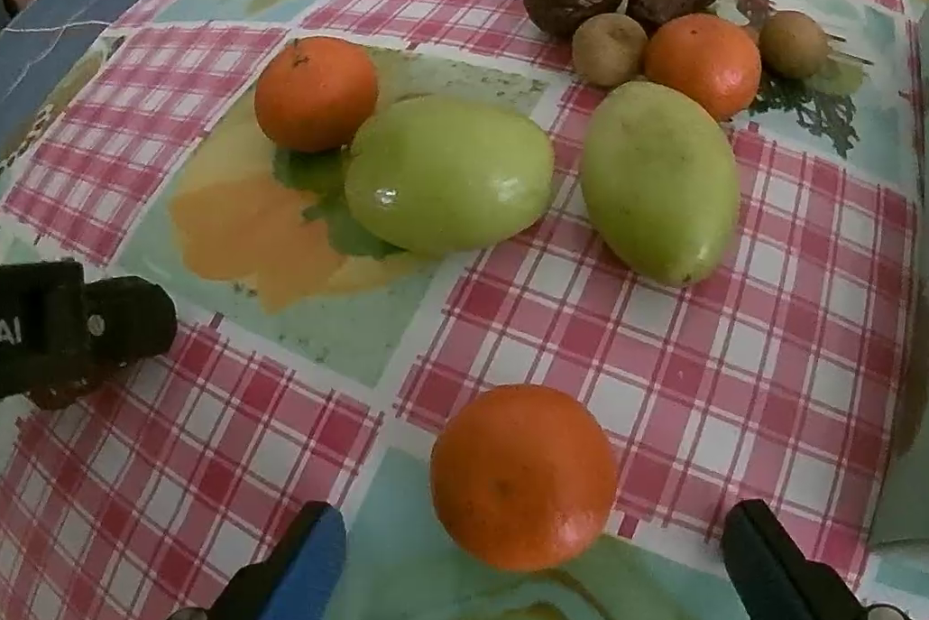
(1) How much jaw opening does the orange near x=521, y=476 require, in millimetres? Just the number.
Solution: 34
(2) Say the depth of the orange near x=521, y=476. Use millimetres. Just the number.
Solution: 92
